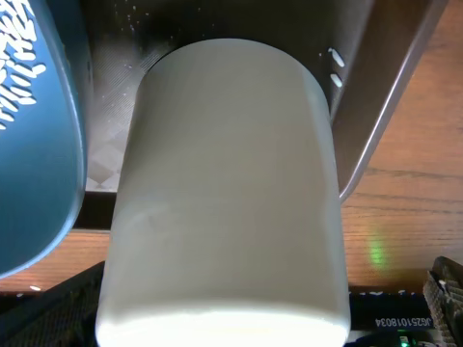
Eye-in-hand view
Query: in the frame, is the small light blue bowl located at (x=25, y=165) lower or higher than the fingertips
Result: In the frame, the small light blue bowl located at (x=25, y=165) appears higher than the fingertips.
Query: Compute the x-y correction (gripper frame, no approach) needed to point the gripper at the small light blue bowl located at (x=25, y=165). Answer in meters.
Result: Aligning the claw with the small light blue bowl located at (x=25, y=165) in the gripper's own frame takes 0.087m left and 0.027m up.
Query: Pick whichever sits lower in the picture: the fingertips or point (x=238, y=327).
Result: Point (x=238, y=327) is lower in the picture.
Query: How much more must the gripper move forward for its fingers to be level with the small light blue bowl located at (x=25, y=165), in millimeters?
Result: The gripper's remaining advance to be level with the small light blue bowl located at (x=25, y=165) is 29mm.
